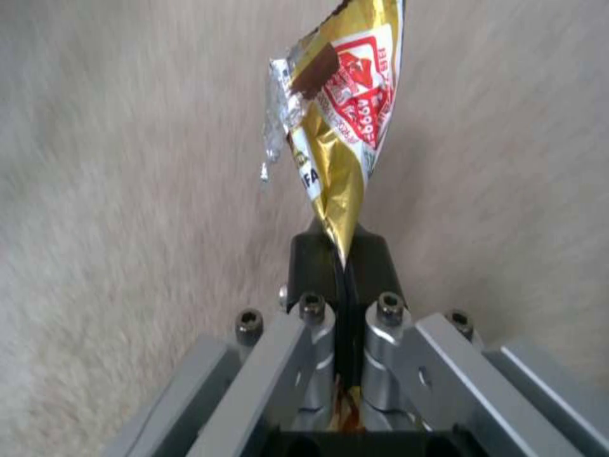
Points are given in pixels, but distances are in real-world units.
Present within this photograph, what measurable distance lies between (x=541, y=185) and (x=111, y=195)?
248mm

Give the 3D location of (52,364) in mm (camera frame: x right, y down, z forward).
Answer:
(-142, 58, 172)

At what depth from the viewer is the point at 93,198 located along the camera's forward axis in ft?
0.604

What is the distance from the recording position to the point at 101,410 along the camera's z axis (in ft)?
0.550

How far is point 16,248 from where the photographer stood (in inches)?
7.17

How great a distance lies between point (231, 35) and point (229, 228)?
9.3cm

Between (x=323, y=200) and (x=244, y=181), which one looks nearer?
(x=323, y=200)

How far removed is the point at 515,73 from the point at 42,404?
30.4 cm

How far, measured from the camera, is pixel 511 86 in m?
0.180

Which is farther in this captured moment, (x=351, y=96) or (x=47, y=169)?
(x=47, y=169)

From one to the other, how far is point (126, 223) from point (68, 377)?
0.070m

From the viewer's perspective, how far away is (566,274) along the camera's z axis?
164 millimetres

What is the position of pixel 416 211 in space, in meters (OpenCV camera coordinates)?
(0.062, -0.007, 0.173)

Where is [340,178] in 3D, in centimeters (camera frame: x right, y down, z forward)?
(1.3, -1.4, 11.5)

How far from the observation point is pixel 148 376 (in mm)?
169

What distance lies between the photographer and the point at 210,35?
195 millimetres

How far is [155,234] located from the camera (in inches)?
7.06

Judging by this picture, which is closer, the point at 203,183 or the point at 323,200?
the point at 323,200

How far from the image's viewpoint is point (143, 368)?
170mm

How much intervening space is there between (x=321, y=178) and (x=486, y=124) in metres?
0.120
